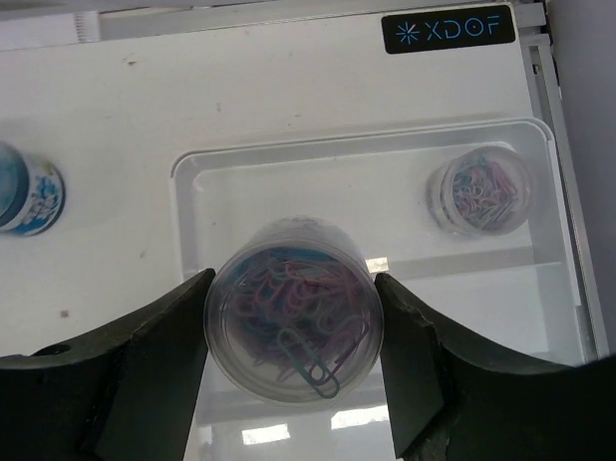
Give me the depth of the white rectangular plastic tray seen at (322, 198). Report lengths in centimeters. Use a full sentence.

In this image, the depth of the white rectangular plastic tray seen at (322, 198) is roughly 30.4 cm.

Give me the depth of the surface at (16, 292). Report lengths in centimeters. Use a full sentence.

In this image, the depth of the surface at (16, 292) is roughly 29.8 cm.

Give me the depth of the surface at (178, 150). Report lengths in centimeters. Use a full sentence.

In this image, the depth of the surface at (178, 150) is roughly 31.2 cm.

Give me the depth of the surface at (192, 145). Report lengths in centimeters. Use a full sentence.

In this image, the depth of the surface at (192, 145) is roughly 31.2 cm.

Give me the depth of the surface at (366, 220). Report lengths in centimeters. Use a full sentence.

In this image, the depth of the surface at (366, 220) is roughly 30.2 cm.

Give me the depth of the surface at (244, 203). Report lengths in centimeters. Use a full sentence.

In this image, the depth of the surface at (244, 203) is roughly 30.3 cm.

Is the surface at (164, 395) or the surface at (268, 204) the nearer one? Use a full sentence.

In the comparison between the surface at (164, 395) and the surface at (268, 204), the closer to the camera is the surface at (164, 395).

